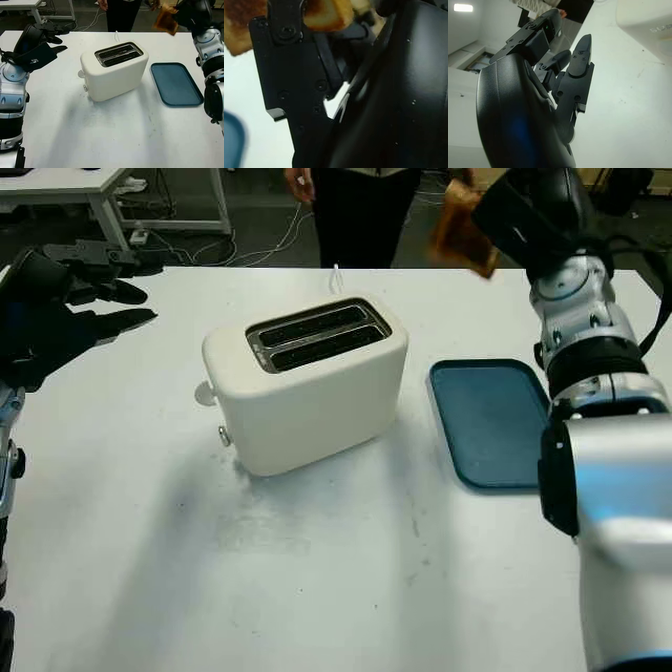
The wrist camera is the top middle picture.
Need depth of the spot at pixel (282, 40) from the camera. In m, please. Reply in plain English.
It's roughly 0.077 m from the lens.
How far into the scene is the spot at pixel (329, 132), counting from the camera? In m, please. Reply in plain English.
Approximately 0.072 m.
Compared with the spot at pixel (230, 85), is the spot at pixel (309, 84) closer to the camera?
yes
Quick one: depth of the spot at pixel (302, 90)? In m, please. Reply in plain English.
I'd estimate 0.074 m.
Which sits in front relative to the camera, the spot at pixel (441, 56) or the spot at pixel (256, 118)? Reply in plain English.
Looks like the spot at pixel (441, 56).
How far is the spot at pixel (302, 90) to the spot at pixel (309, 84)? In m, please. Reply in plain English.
About 0.003 m, straight-line.
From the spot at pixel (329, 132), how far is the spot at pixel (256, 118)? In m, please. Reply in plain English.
It's about 0.303 m.
